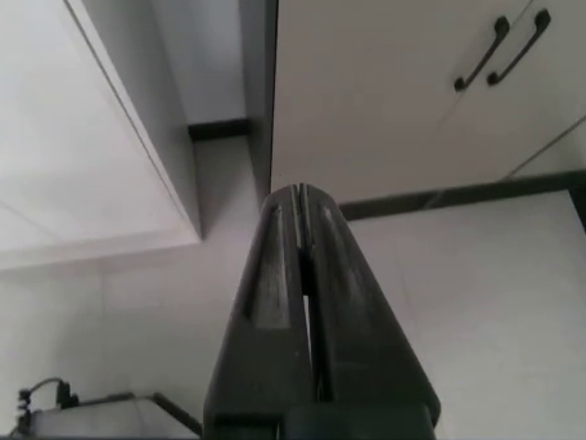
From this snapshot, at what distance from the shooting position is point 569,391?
1.186m

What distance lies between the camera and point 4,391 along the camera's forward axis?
981mm

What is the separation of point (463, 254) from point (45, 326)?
45.60 inches

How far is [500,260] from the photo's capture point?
123.8 cm

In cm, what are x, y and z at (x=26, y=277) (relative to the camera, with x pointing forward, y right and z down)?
(104.7, -70.5, 15.1)

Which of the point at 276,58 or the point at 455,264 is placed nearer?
the point at 276,58

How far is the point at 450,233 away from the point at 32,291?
3.811ft

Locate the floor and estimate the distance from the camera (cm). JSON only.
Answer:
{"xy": [477, 326], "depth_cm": 118.6}

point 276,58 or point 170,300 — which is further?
point 170,300

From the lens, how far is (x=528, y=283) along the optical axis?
4.053 ft

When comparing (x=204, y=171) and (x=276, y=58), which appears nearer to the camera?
(x=276, y=58)

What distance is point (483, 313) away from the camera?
119.7cm

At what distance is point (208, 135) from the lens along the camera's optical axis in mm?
1205

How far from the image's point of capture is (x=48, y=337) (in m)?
1.027

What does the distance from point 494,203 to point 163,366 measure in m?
1.048

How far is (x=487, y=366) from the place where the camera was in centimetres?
116.7

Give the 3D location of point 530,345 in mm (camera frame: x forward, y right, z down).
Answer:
(1197, 662, 351)

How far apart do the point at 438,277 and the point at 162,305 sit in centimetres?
76.9
